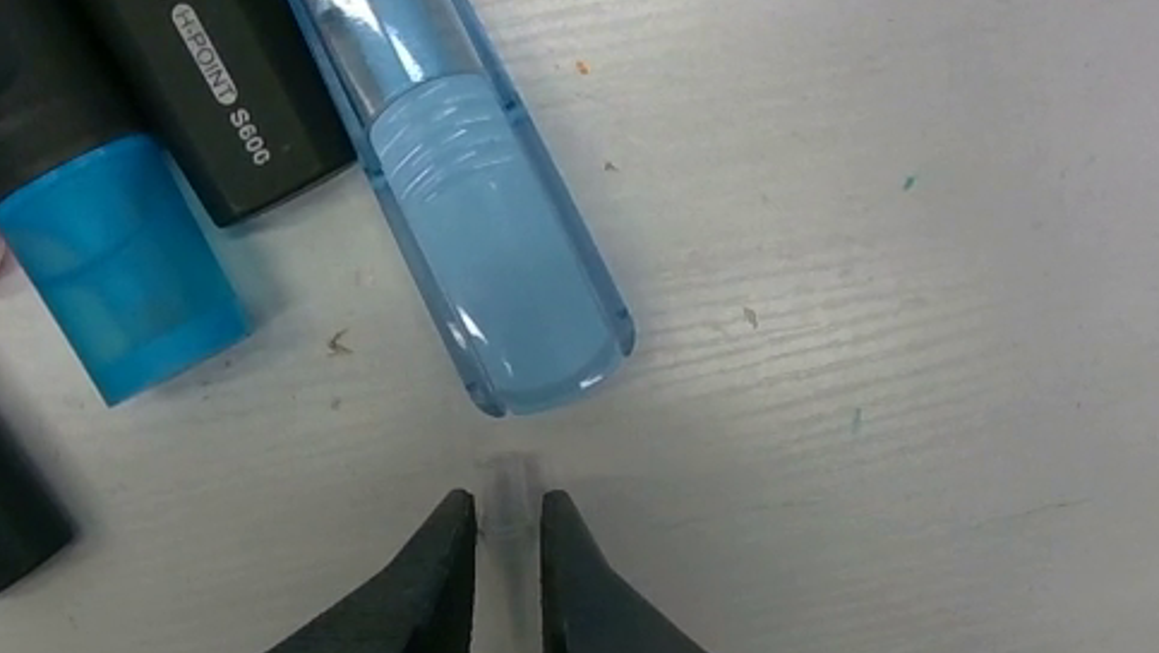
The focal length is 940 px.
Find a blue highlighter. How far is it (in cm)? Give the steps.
Location: (524, 303)
Opposite edges: (360, 158), (510, 83)
Span in the image = √((510 − 360)² + (158 − 83)²) = 168 px
Physical span ≈ 2.4 cm
Depth = focal length × physical span / span in the image = 940 × 2.4 / 168 = 13.4 cm
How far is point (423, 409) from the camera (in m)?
0.152
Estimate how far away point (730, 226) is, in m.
0.146
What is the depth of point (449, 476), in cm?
15.5
